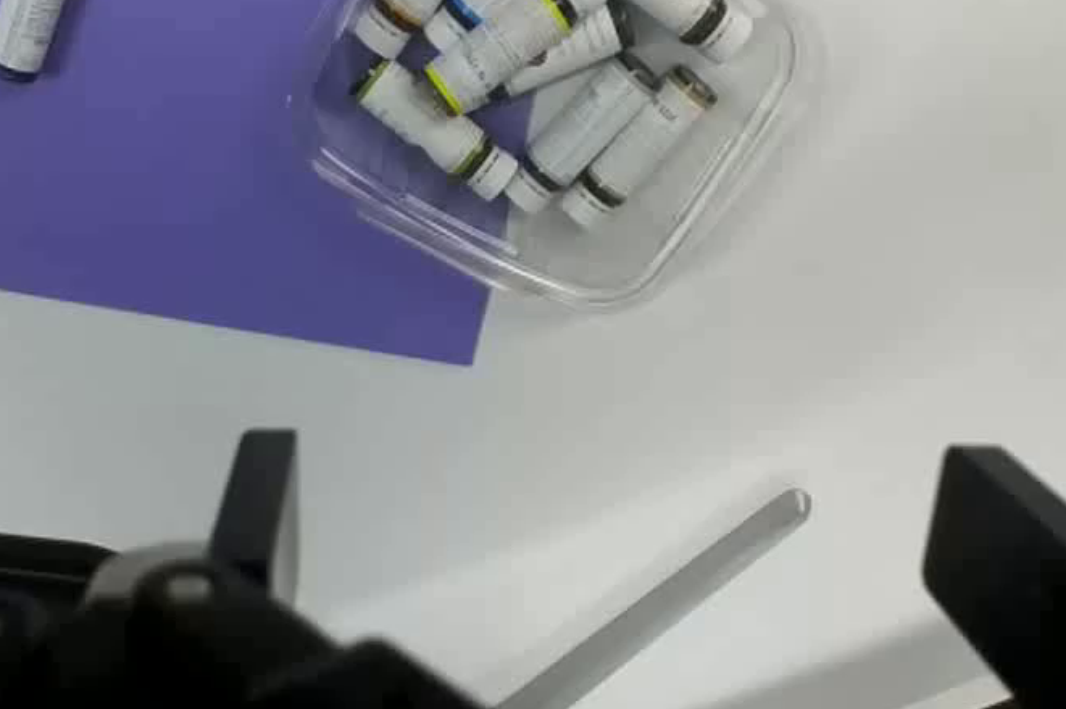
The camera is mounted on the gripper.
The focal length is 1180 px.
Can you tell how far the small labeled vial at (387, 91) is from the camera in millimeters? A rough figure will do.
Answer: In this image, the depth of the small labeled vial at (387, 91) is roughly 497 mm.
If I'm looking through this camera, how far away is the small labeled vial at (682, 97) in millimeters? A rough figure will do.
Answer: The range from the camera to the small labeled vial at (682, 97) is 500 mm.
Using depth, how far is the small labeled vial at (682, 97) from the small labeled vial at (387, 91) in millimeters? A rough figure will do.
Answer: Going straight from the small labeled vial at (682, 97) to the small labeled vial at (387, 91) covers 125 mm.
